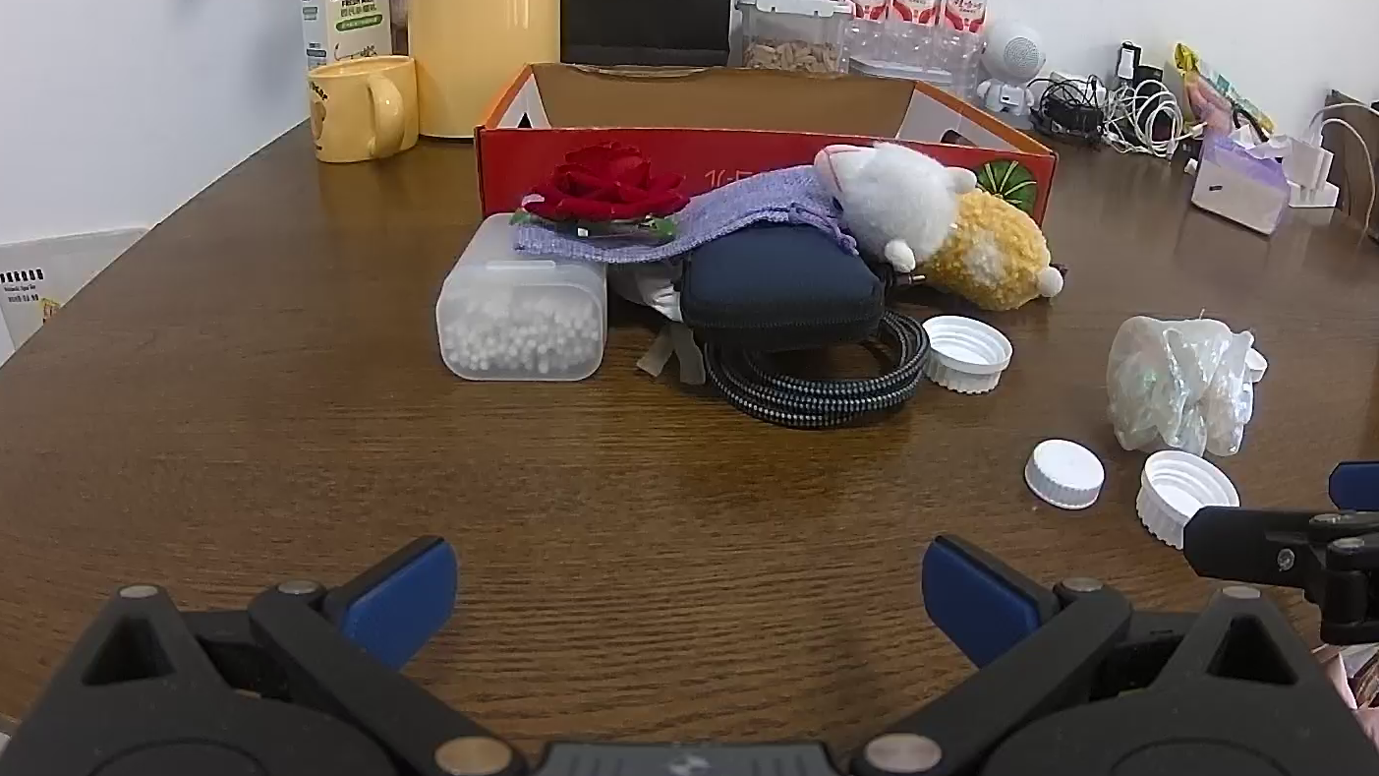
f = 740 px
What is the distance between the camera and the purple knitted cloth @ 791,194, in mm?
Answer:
304mm.
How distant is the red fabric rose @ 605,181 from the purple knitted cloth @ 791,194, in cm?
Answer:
roughly 8.0cm
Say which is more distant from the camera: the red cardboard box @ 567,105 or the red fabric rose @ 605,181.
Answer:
The more distant is the red cardboard box.
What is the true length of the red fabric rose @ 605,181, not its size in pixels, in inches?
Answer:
Best guess, 2.1in.
